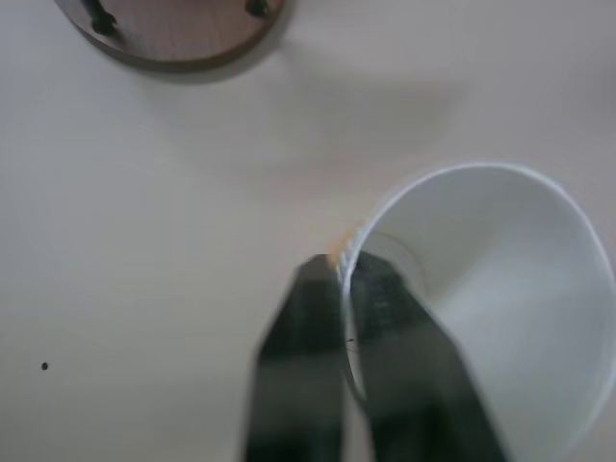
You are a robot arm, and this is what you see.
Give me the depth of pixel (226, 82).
About 7.0 in from the camera.

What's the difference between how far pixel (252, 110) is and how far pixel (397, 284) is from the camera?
That's about 4.0 in.

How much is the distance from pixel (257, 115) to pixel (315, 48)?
Close to 1.8 in.

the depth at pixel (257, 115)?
7.0 in, roughly.

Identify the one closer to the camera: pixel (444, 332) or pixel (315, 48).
The closer one is pixel (444, 332).

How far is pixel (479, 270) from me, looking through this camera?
I'd say 5.4 in.

